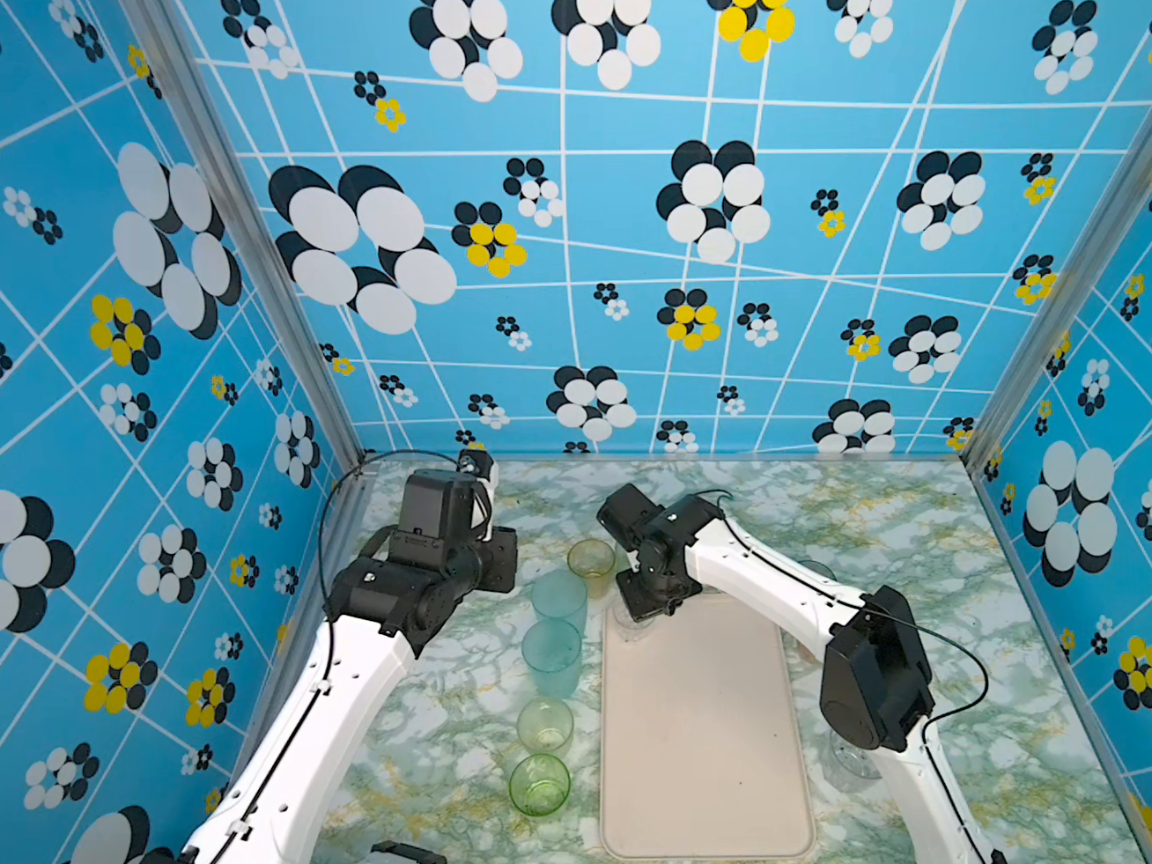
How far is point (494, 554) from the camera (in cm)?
68.4
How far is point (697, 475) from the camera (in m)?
1.203
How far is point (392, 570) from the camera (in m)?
0.527
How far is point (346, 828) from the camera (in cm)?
82.5
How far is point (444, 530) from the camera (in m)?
0.569
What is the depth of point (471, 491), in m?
0.590
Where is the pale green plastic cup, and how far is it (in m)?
(543, 725), 0.897 m
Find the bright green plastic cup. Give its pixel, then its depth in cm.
(539, 785), 85.3 cm
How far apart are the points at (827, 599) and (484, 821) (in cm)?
53.6
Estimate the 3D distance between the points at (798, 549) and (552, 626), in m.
0.456
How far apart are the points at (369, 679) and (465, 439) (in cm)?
82.6
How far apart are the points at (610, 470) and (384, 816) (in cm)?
67.2
